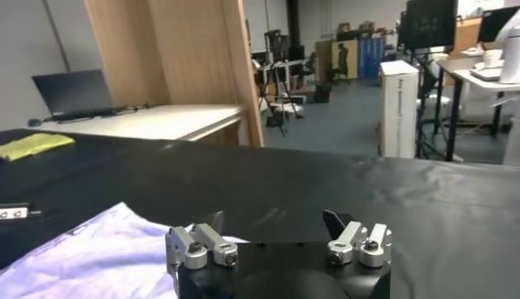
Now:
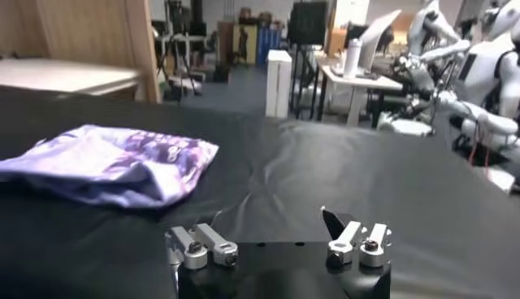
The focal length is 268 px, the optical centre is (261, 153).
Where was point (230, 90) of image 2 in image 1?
[333, 110]
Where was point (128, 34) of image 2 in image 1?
[232, 71]
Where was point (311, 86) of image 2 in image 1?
[434, 95]
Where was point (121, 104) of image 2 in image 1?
[221, 151]
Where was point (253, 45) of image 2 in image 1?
[355, 59]
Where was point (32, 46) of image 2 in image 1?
[160, 95]
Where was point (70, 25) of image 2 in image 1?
[185, 72]
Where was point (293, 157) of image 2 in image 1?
[484, 248]
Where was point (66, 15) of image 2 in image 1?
[181, 64]
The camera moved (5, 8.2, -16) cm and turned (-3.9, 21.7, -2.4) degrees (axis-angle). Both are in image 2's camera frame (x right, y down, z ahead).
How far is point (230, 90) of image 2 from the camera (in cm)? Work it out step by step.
In image 1: (333, 110)
Lens distortion: small
Corrected for the turn = (333, 110) rotated by (3.9, -21.7, 2.4) degrees = (232, 93)
Disparity in y = 93 - 90 = 3 px, too small to triangulate
Depth ≈ 464.9 cm
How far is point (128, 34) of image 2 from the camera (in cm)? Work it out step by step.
In image 1: (232, 71)
Lens distortion: small
Corrected for the turn = (232, 71) rotated by (3.9, -21.7, 2.4) degrees = (122, 35)
Disparity in x = 122 - 128 = -6 px, too small to triangulate
Depth ≈ 155.9 cm
